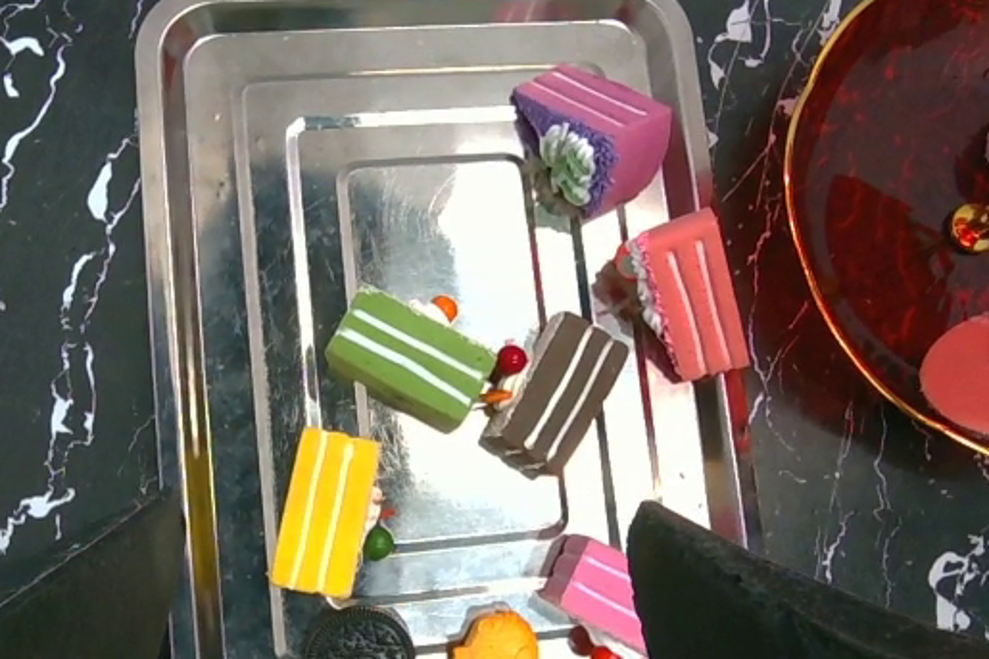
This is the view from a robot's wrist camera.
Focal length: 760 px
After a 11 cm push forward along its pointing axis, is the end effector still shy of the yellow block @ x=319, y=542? nope
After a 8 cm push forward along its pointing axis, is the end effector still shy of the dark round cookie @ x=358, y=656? nope
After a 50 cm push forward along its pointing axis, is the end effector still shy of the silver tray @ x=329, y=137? nope
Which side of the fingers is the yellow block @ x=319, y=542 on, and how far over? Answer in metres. About 0.035 m left, I think.
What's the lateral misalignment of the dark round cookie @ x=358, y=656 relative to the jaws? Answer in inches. Should be 0.8 in left.
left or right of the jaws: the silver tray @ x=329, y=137 That's left.
